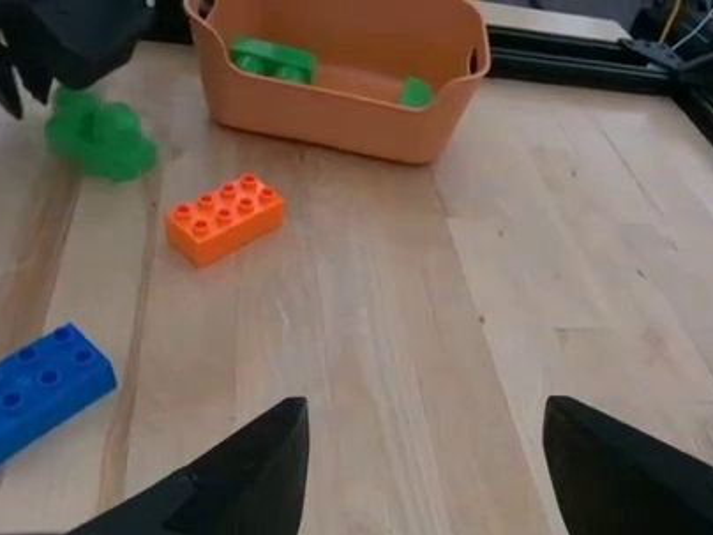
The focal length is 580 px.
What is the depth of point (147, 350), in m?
0.284
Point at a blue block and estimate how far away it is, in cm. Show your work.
Location: (7, 405)
Opposite edges: (1, 360), (48, 429)
Apparent span = √((48 - 1)² + (429 - 360)²) = 83 px
True span ≈ 3.5 cm
Depth = focal length × true span / apparent span = 580 × 3.5 / 83 = 24.5 cm
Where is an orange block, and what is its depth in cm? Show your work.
Location: (235, 212)
Opposite edges: (171, 246), (275, 191)
Apparent span = √((275 - 171)² + (246 - 191)²) = 118 px
True span ≈ 6.9 cm
Depth = focal length × true span / apparent span = 580 × 6.9 / 118 = 33.9 cm
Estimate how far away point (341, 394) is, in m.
0.287
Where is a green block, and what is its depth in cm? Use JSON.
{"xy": [263, 59], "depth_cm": 43.0}
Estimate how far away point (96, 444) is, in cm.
24.9
